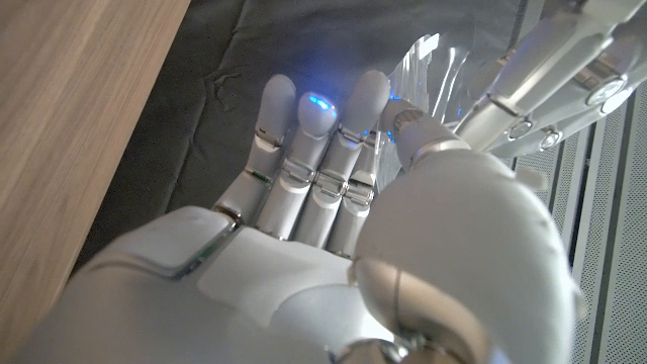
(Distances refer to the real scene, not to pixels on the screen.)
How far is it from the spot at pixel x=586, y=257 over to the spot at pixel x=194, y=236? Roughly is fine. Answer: Approximately 1388 mm
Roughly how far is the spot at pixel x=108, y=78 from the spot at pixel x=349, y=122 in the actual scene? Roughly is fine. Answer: Approximately 365 mm
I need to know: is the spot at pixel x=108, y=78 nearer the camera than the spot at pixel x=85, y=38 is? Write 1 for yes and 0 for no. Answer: 0
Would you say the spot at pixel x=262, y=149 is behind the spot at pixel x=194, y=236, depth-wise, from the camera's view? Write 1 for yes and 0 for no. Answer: 1
